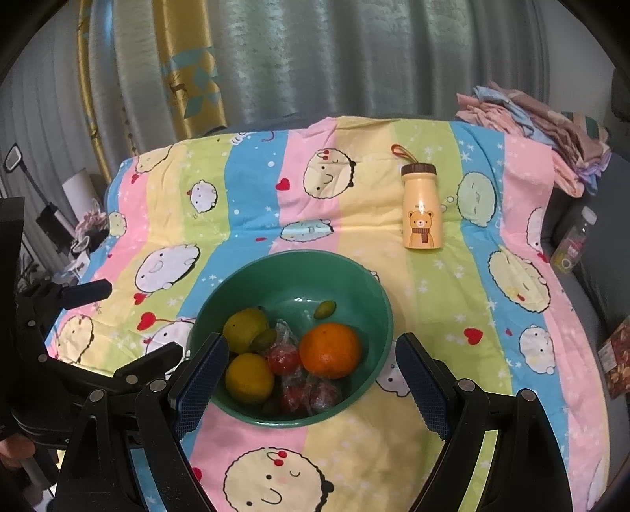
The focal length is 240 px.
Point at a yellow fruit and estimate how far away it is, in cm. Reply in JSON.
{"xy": [248, 375], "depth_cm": 22.2}
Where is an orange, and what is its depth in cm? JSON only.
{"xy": [331, 347], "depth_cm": 22.9}
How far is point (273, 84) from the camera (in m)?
0.657
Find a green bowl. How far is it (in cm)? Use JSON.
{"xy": [289, 283], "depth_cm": 32.1}
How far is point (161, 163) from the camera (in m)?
0.480
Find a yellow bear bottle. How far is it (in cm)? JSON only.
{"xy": [421, 199], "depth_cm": 34.7}
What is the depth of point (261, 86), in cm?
64.7
